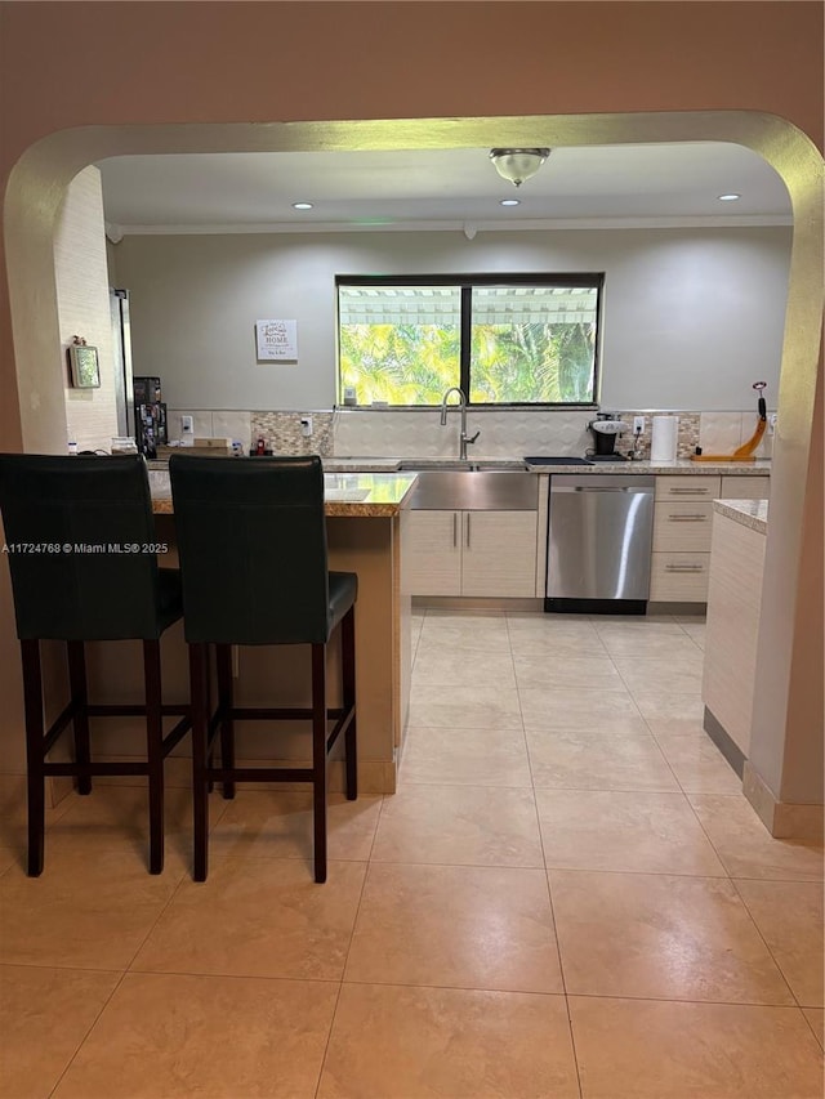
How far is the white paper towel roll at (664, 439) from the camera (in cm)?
477.0
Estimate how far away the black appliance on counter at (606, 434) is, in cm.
483.2
